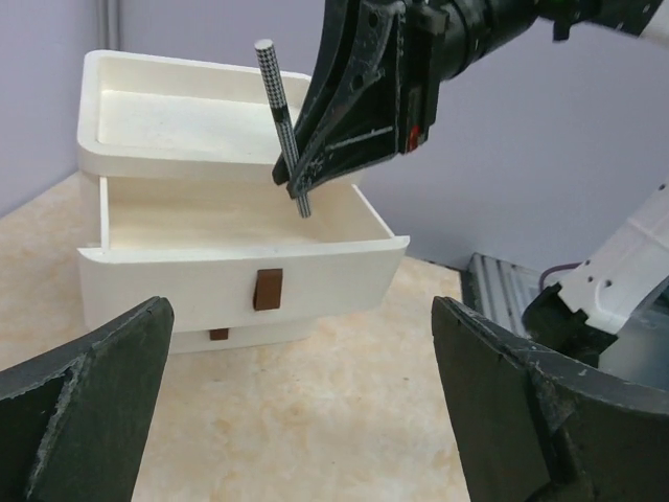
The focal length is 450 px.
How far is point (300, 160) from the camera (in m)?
0.28
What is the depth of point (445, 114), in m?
0.73
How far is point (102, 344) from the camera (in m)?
0.10
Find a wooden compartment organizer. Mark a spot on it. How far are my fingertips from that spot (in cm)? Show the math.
Where the fingertips would meet: at (300, 310), depth ≈ 14.9 cm
Wooden compartment organizer: at (232, 230), depth ≈ 46.6 cm
Forward = object depth - fingertip depth = 46.6 - 14.9 = 31.7 cm
Right of the fingertips ≈ -6.9 cm
Down from the fingertips ≈ -4.0 cm
Total distance = sqrt(forward^2 + right^2 + down^2) = sqrt(31.7^2 + (-6.9)^2 + (-4.0)^2) = 32.7 cm
